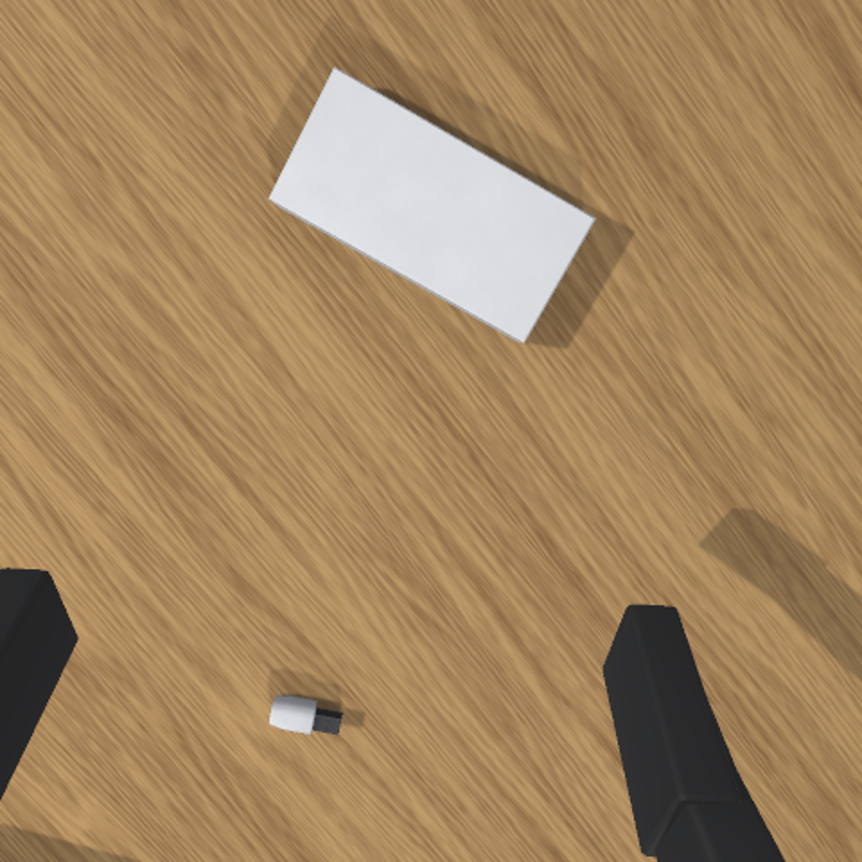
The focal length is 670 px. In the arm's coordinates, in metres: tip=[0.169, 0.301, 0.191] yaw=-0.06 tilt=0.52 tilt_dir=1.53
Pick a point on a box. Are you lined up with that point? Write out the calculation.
Box: at (430, 207)
Where the gripper would land: (385, 449)
Offset right in the picture ≈ 0.012 m
Offset up in the picture ≈ 0.099 m
Picture right, in the arm's axes = (cos(yaw), sin(yaw)) = (cos(-0.06), sin(-0.06)) = (0.998, -0.060)
Picture up, in the arm's axes = (-sin(yaw), cos(yaw)) = (0.060, 0.998)
Move = offset right · picture right + offset up · picture up = 0.012 · (0.998, -0.060) + 0.099 · (0.060, 0.998) = (0.018, 0.098) m
Target = tip + move = (0.169, 0.301) + (0.018, 0.098) = (0.187, 0.399) m
Length of the move = √(0.018² + 0.098²) = 0.100 m
Lined up (within 0.02 m)? 0.100 ≥ 0.02, so no
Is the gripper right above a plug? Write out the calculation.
Plug: at (304, 715)
Where the gripper would land: (385, 449)
Offset right in the picture ≈ -0.030 m
Offset up in the picture ≈ -0.120 m
Picture right, in the arm's axes = (cos(yaw), sin(yaw)) = (cos(-0.06), sin(-0.06)) = (0.998, -0.060)
Picture up, in the arm's axes = (-sin(yaw), cos(yaw)) = (0.060, 0.998)
Move = offset right · picture right + offset up · picture up = -0.030 · (0.998, -0.060) + (-0.120) · (0.060, 0.998) = (-0.037, -0.118) m
Target = tip + move = (0.169, 0.301) + (-0.037, -0.118) = (0.132, 0.183) m
Length of the move = √((-0.037)² + (-0.118)²) = 0.124 m
Lined up (within 0.02 m)? 0.124 ≥ 0.02, so no
